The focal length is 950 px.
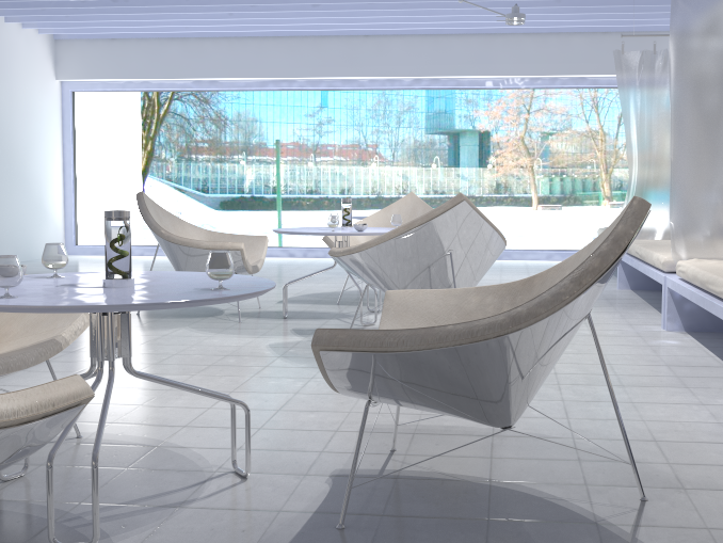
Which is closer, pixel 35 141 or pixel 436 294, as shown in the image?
pixel 436 294

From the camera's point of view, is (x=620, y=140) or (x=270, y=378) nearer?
(x=270, y=378)

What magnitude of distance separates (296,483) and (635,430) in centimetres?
117

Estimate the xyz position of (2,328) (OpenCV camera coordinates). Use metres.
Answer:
(-1.12, 0.18, 3.01)

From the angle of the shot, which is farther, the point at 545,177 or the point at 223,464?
the point at 545,177

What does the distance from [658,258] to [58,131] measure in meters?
7.71

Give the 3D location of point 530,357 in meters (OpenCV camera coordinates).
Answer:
(0.37, 0.19, 2.07)

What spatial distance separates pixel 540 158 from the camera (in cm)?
1187

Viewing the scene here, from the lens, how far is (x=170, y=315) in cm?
586

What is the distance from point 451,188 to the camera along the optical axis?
1207 cm

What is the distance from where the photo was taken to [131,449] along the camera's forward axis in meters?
2.85

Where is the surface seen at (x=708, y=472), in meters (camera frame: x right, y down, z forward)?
(0.96, 0.55, 2.57)

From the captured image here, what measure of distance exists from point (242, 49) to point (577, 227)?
467 cm

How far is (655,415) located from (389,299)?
1.09 m

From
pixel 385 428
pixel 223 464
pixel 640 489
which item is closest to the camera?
pixel 640 489

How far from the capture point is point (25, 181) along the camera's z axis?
10235 millimetres

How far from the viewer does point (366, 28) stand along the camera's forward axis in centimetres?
992

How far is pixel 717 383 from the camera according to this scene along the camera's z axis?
3.75 m

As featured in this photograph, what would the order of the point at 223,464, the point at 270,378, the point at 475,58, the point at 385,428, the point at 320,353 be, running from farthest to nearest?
the point at 475,58, the point at 270,378, the point at 385,428, the point at 223,464, the point at 320,353

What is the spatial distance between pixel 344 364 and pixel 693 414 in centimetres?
169

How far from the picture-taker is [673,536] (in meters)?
2.10

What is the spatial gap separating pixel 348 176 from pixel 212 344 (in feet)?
25.2

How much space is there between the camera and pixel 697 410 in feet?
10.8
